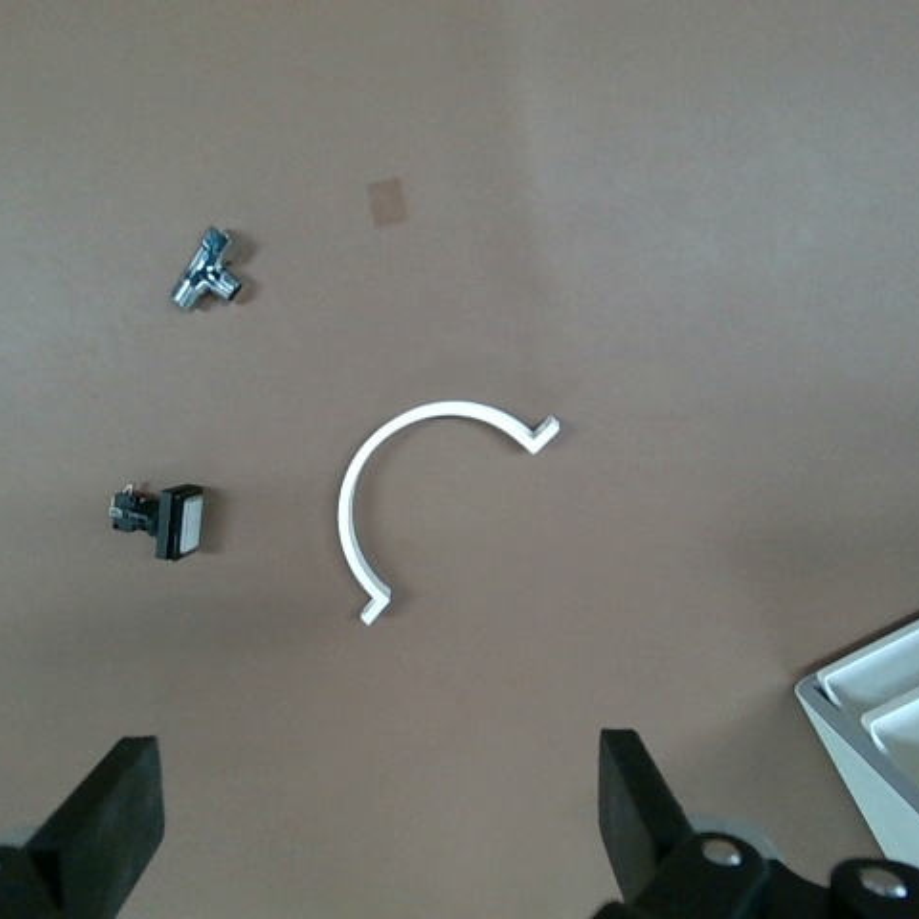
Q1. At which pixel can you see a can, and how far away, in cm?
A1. I don't see a can.

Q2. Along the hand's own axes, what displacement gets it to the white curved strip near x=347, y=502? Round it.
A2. 5 cm left, 1 cm up and 36 cm forward from the fingertips.

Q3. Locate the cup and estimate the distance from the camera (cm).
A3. I can't see the cup here.

